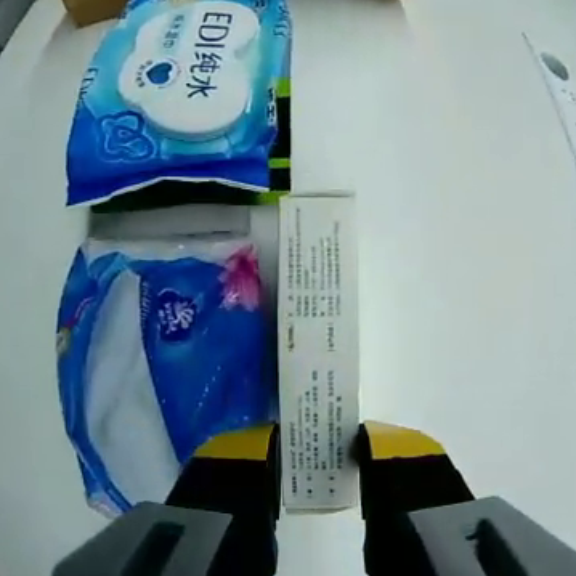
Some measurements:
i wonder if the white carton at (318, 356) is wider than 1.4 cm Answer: Yes.
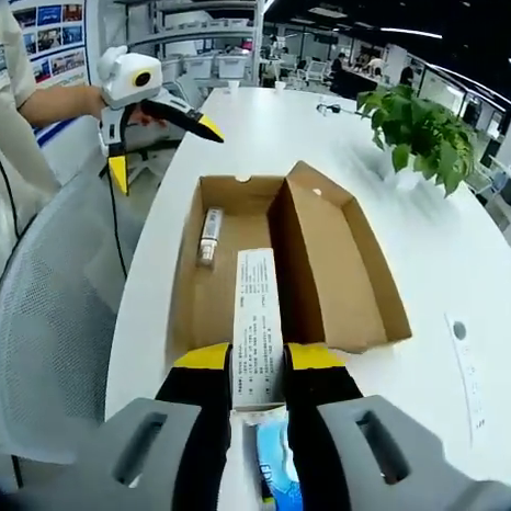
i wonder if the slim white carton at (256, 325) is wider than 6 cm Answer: No.
